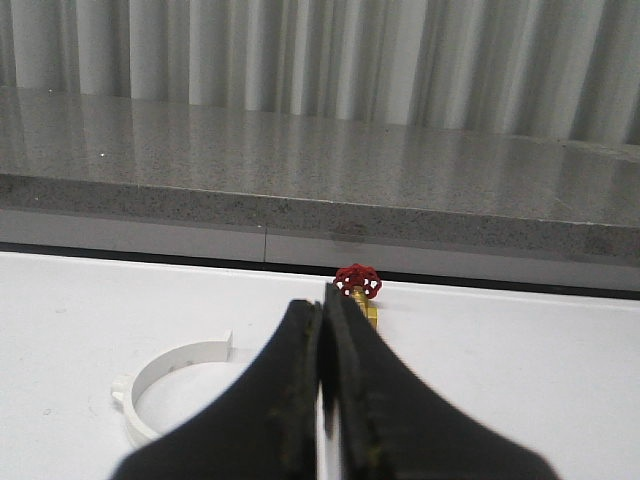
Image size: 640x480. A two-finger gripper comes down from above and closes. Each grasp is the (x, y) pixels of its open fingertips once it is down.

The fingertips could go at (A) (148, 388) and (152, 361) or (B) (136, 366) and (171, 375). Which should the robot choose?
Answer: B

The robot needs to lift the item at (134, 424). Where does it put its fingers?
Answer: [[120, 367], [175, 388]]

